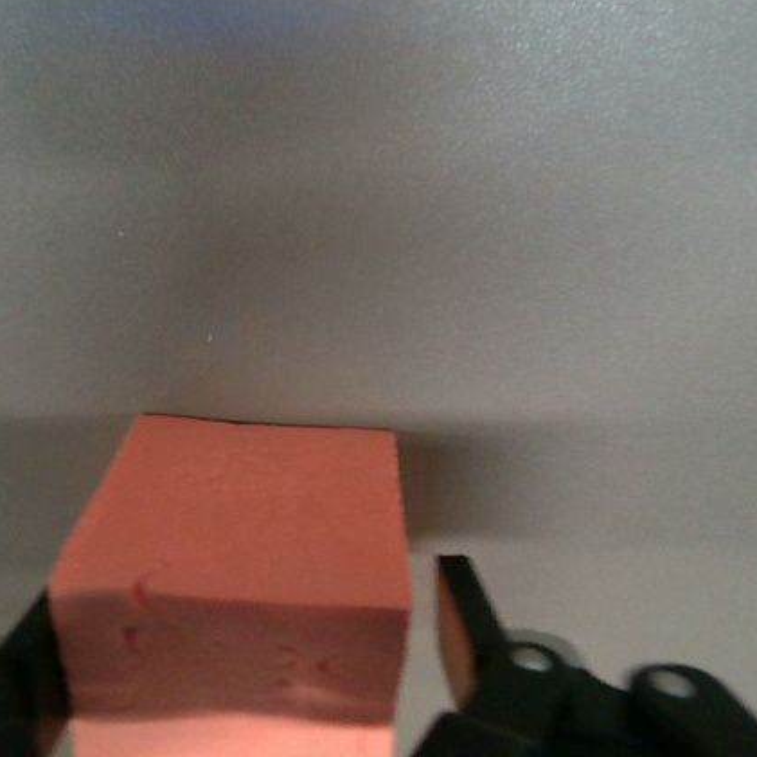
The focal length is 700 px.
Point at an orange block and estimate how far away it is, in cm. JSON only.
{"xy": [229, 590], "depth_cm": 12.1}
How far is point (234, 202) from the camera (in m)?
0.152
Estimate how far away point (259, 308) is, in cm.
16.1
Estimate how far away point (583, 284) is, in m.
0.155
